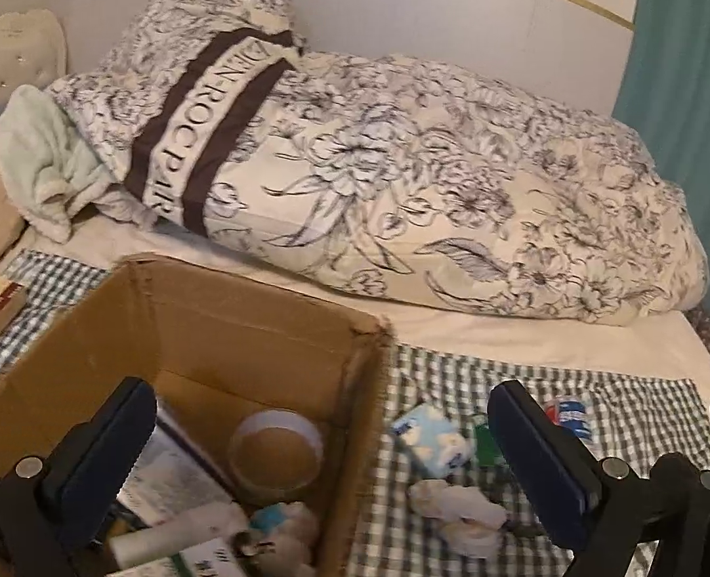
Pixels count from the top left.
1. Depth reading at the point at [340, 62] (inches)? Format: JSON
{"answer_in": 29.3}
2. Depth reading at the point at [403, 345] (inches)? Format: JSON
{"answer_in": 19.0}
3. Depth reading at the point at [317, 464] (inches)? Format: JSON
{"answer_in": 12.6}
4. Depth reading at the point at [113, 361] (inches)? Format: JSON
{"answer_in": 11.8}
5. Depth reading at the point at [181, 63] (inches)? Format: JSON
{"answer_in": 18.3}
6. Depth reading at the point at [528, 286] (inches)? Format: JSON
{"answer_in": 20.4}
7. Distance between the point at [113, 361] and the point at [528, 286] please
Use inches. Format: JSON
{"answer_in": 19.6}
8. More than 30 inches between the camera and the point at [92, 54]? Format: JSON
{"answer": true}
